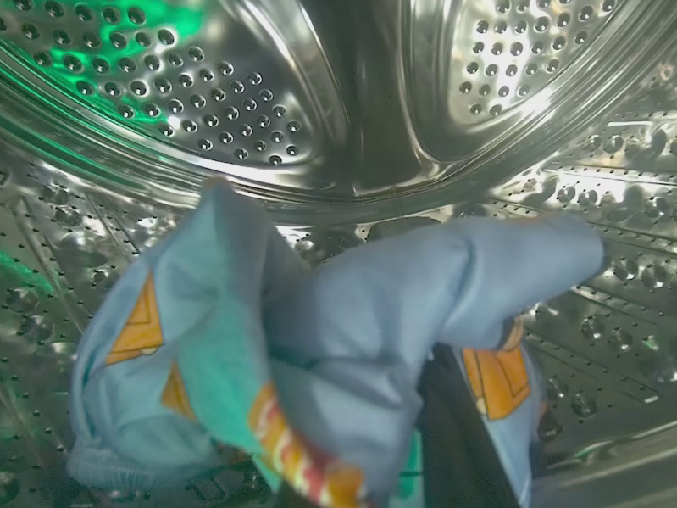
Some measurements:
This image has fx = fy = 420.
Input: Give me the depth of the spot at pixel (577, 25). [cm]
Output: Looks like 24.5 cm.
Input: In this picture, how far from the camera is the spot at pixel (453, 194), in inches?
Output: 12.9 in from the camera.
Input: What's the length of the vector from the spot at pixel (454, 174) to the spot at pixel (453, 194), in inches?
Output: Best guess: 0.7 in.
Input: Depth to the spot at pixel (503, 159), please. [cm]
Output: I'd estimate 30.7 cm.
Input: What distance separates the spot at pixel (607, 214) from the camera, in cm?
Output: Around 24.8 cm.
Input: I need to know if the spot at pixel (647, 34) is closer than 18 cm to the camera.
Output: No.
